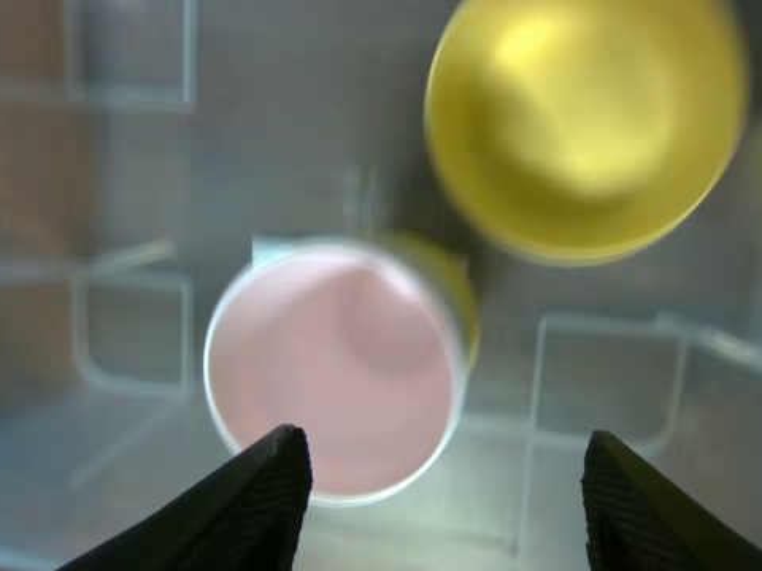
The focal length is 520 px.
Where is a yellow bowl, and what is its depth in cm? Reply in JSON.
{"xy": [588, 102], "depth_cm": 23.5}
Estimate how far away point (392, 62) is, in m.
0.269
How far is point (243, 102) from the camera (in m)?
0.283
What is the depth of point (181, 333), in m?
0.309
